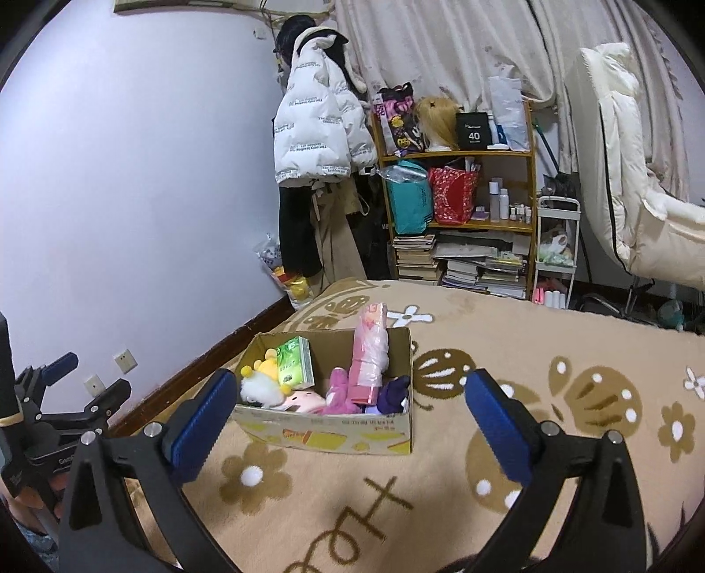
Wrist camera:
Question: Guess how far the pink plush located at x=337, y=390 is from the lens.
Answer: About 14 inches.

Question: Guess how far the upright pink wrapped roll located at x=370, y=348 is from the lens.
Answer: About 13 inches.

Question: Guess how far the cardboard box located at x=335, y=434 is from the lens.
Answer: About 11 inches.

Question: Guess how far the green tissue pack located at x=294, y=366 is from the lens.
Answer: About 14 inches.

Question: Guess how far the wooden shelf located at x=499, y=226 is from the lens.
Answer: About 40 inches.

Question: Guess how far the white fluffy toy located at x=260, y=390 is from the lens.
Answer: About 13 inches.

